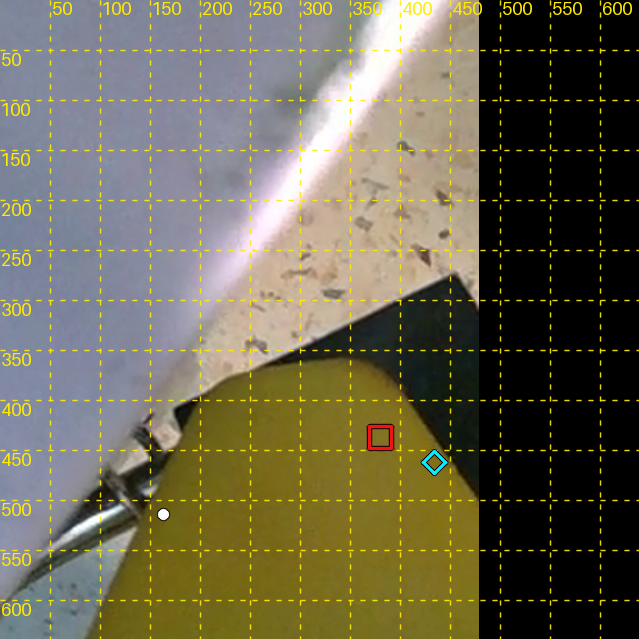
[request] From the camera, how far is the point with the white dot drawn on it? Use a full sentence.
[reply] The camera sees the point with the white dot drawn on it at a depth of 6.1 centimetres.
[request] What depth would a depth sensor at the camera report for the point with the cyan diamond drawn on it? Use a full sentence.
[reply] The point with the cyan diamond drawn on it is at a depth of 6.1 centimetres.
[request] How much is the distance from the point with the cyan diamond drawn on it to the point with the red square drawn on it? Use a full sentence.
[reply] distance from the point with the cyan diamond drawn on it to the point with the red square drawn on it is roughly 0.5 centimetres
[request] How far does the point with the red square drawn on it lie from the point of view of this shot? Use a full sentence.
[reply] The point with the red square drawn on it is at a depth of 6.4 centimetres.
